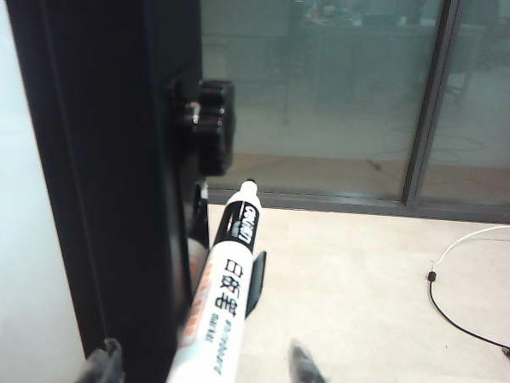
| camera range to the black knob | 7.9 cm |
| fingertip-to-black knob lateral offset | right: 0.2 cm |
| the black knob vertical offset from gripper line, end-effector frame | up: 5.6 cm |
